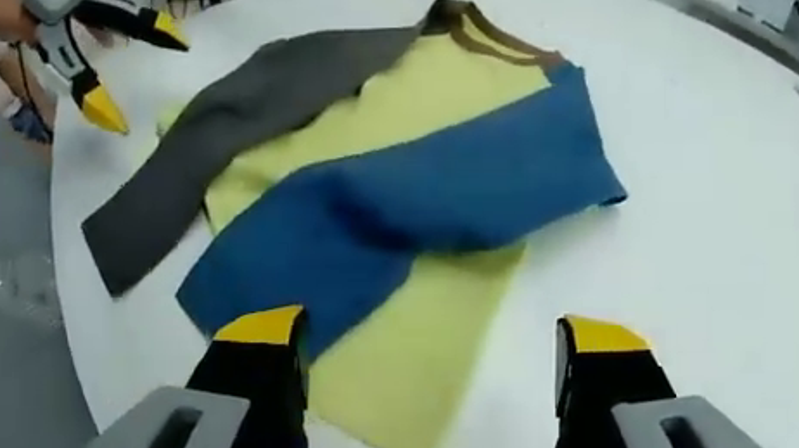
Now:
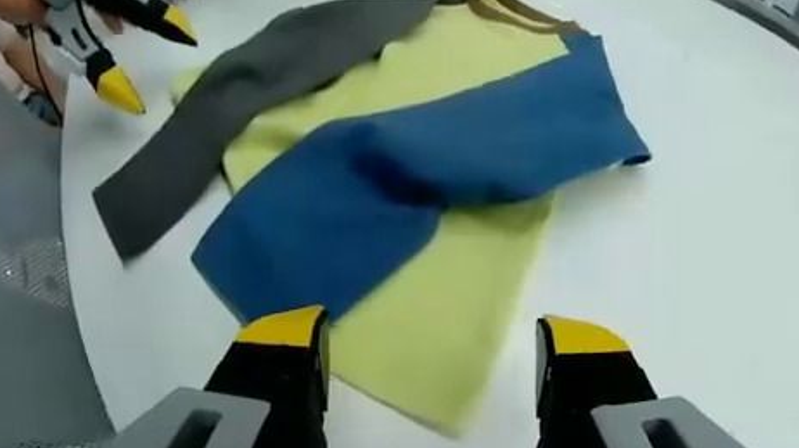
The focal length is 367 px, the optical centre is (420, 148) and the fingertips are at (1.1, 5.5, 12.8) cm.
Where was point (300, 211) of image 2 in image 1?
[279, 253]
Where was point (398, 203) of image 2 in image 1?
[373, 248]
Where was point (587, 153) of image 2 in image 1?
[562, 195]
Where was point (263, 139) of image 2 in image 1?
[243, 180]
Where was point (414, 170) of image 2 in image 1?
[388, 216]
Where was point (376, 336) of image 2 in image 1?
[350, 377]
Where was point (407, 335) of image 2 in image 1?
[380, 376]
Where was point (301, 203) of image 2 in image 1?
[280, 244]
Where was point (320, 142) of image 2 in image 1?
[297, 186]
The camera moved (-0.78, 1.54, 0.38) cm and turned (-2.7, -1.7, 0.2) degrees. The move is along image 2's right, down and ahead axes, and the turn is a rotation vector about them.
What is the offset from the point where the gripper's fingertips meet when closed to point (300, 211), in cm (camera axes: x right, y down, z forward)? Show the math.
In image 1: (279, 253)
Lens distortion: too large to triangulate
Depth ≈ 17.5 cm
Right of the camera ≈ -6.0 cm
Down from the camera ≈ 3.2 cm
From the fingertips = (right, down, depth) − fingertips = (-6.0, 3.2, 17.5) − (1.1, 5.5, 12.8) = (-7.1, -2.3, 4.7) cm
Between the fingers? no
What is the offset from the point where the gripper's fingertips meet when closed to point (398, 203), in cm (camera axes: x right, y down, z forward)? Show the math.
In image 1: (373, 248)
Lens distortion: too large to triangulate
Depth ≈ 18.2 cm
Right of the camera = (x − centre x) × depth ÷ focal length = (398 − 420) × 18.2 ÷ 367 = -1.1 cm
Down from the camera = (y − centre y) × depth ÷ focal length = (203 − 148) × 18.2 ÷ 367 = 2.7 cm
From the fingertips = (right, down, depth) − fingertips = (-1.1, 2.7, 18.2) − (1.1, 5.5, 12.8) = (-2.2, -2.8, 5.4) cm
Between the fingers? no
